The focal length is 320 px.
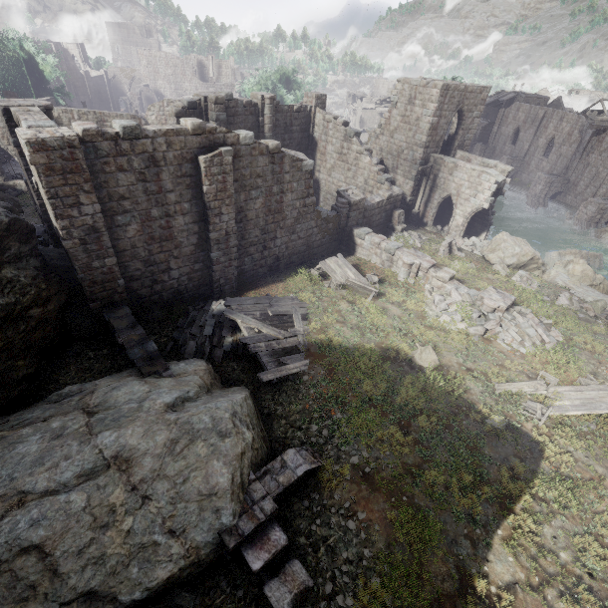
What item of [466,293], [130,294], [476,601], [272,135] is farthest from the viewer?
[272,135]

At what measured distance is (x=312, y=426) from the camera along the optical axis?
10071 mm

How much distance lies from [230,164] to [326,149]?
50.9ft

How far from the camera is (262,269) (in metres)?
17.6

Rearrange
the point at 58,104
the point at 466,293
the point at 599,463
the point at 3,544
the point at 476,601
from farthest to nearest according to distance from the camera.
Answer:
1. the point at 58,104
2. the point at 466,293
3. the point at 599,463
4. the point at 476,601
5. the point at 3,544

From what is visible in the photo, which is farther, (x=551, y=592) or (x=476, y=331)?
(x=476, y=331)

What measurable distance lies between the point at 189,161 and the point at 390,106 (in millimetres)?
20784

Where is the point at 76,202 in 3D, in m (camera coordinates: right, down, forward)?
(-7.19, -3.19, 10.12)

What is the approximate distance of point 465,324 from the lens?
573 inches

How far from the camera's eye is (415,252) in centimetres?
1816

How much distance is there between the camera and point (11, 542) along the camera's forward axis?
6.25 metres

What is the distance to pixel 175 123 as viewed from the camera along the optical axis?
772 inches

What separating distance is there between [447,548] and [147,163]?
14351 mm

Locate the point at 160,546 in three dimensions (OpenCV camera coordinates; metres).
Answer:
(-2.95, 5.01, 6.59)

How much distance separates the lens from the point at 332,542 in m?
7.52

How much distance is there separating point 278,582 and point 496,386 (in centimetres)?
942

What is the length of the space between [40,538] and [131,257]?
9.07 m

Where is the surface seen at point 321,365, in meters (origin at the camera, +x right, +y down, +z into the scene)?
(0.68, 2.38, 12.37)

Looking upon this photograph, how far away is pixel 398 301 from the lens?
1636cm

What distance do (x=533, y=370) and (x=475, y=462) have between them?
562cm

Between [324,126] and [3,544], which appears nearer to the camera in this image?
[3,544]

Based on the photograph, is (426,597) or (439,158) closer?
(426,597)

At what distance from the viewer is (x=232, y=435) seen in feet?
26.3
